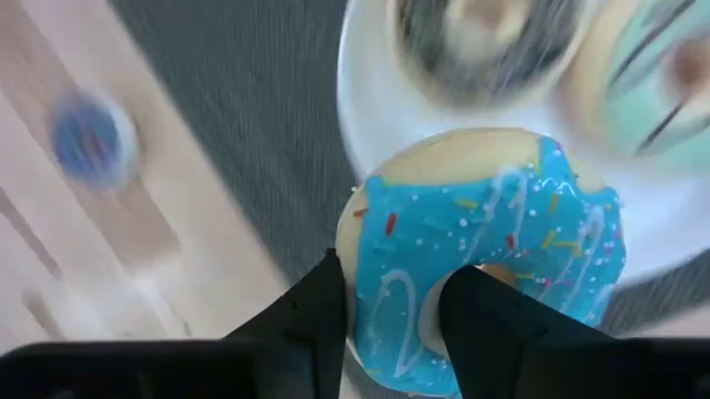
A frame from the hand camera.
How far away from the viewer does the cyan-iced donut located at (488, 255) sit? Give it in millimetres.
Roughly 80 millimetres.
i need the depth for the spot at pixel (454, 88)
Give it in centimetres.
Roughly 14.6 centimetres.
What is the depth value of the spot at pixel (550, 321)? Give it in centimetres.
Roughly 6.3 centimetres.
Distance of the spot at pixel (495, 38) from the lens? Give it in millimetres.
Roughly 141 millimetres.
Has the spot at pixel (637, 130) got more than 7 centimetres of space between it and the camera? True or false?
True.
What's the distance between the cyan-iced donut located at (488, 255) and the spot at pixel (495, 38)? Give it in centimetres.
Roughly 10.1 centimetres.
